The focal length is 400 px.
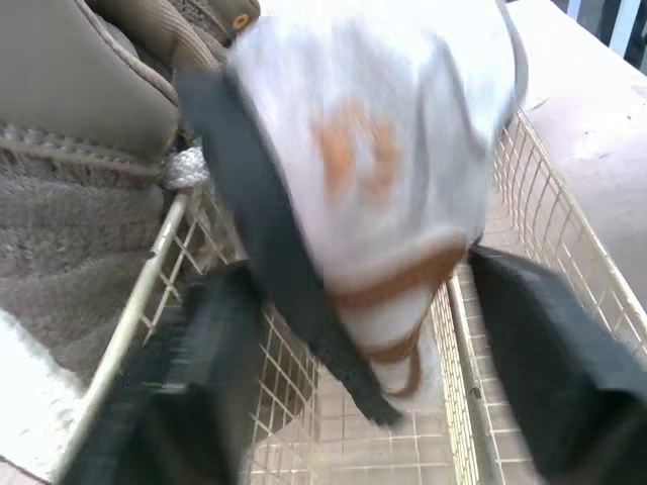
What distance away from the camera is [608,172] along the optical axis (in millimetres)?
325

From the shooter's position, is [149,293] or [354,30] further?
[149,293]

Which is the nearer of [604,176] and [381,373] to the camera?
[381,373]

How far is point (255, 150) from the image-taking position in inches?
2.71

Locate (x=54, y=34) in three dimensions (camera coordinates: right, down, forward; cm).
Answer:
(-4.9, -3.6, 7.1)

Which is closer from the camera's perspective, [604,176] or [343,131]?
[343,131]

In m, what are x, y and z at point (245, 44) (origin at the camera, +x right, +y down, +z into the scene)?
(-0.015, -0.035, 0.072)

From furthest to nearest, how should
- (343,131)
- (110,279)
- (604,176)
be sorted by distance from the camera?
1. (604,176)
2. (110,279)
3. (343,131)

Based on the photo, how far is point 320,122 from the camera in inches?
2.64

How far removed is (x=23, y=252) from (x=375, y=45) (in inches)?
2.97

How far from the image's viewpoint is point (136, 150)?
0.093m

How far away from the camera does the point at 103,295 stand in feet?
0.301

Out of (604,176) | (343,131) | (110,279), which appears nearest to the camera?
(343,131)

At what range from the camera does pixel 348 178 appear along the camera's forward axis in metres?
0.068

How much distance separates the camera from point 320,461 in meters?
0.224

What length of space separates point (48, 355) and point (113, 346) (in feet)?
0.069

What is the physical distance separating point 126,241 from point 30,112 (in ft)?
0.112

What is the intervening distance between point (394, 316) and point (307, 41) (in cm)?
5.5

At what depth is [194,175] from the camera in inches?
4.25

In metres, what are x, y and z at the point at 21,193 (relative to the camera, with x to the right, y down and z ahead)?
(-0.055, -0.008, 0.072)

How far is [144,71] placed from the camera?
0.309 feet

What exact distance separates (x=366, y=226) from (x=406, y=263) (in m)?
0.012
